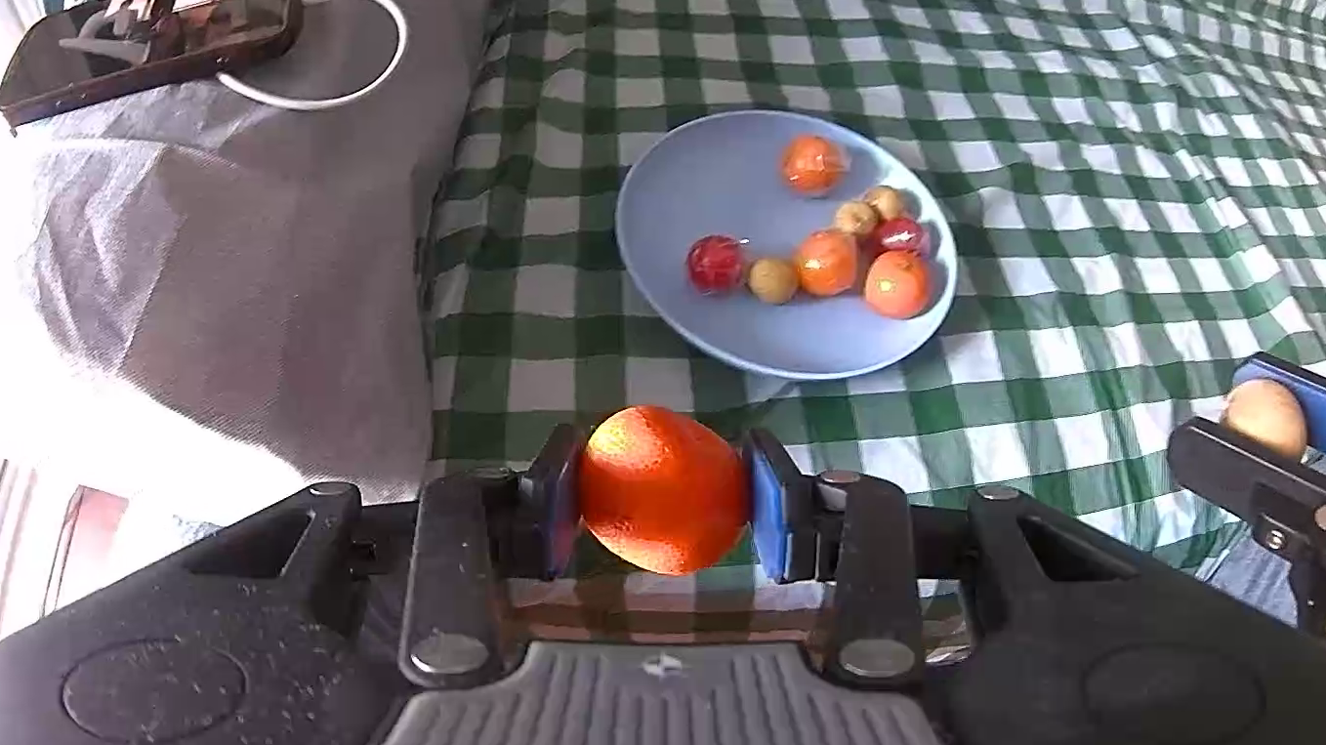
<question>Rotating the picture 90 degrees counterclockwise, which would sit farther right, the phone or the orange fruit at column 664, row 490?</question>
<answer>the orange fruit</answer>
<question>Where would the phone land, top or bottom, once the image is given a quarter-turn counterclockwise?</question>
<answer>bottom</answer>
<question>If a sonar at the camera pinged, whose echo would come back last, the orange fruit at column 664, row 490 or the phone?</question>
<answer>the phone</answer>
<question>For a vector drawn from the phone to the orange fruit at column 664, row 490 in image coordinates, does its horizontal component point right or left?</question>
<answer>right</answer>
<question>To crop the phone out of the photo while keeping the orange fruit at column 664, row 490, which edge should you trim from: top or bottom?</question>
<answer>top</answer>
